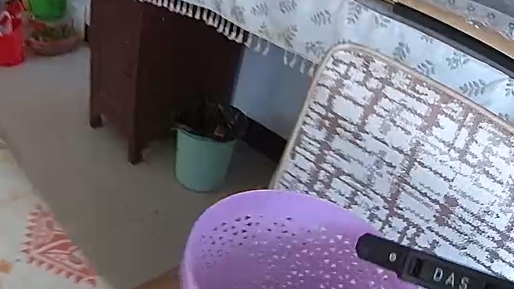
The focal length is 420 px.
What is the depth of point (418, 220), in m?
0.532
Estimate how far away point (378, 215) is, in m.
0.572
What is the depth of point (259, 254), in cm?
45.6
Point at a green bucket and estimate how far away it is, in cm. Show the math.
Location: (202, 162)
Edges: (176, 158), (227, 168)
Size in the image = sqrt((227 - 176)^2 + (168 - 158)^2) = 52 px
Actual size: about 19.7 cm
Depth = focal length * actual size / size in the image = 420 * 19.7 / 52 = 159.1 cm
